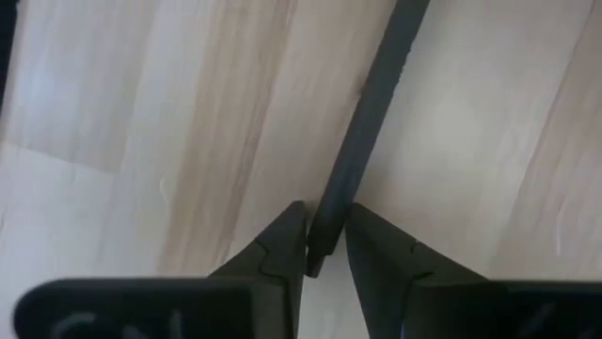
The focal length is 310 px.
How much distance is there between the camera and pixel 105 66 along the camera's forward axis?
106 millimetres

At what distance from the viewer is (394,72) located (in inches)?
3.83

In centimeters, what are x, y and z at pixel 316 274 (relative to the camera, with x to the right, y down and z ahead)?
(0.6, 3.5, 10.5)

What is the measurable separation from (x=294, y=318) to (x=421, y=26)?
9.8 cm

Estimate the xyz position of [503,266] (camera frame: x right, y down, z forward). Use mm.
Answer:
(74, 35, 110)

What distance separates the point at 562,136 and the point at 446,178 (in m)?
0.042

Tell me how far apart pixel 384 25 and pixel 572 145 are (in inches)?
3.03

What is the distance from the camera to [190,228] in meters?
0.111

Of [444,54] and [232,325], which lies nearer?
[232,325]

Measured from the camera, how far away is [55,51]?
10.5cm

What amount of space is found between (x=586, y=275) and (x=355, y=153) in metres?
0.096

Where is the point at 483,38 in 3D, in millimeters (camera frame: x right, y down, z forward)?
(61, -44, 102)

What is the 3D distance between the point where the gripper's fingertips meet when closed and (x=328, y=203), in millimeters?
12

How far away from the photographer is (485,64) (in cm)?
10.2

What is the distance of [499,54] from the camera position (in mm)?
102

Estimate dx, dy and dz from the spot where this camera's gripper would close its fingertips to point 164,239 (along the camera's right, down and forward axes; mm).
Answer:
(-60, 7, 2)

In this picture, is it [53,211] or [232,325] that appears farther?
[53,211]

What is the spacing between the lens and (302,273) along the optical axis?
0.296 ft

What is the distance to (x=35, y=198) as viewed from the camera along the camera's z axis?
0.111 m

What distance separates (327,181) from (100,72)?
0.288 feet

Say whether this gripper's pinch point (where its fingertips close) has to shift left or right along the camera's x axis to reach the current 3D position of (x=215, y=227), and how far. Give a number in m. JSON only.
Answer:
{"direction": "left", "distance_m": 0.041}

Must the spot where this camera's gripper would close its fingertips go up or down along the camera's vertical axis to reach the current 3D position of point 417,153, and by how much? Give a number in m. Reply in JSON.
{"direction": "up", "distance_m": 0.025}

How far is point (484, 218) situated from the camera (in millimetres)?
108

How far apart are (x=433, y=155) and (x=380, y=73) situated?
0.034 meters
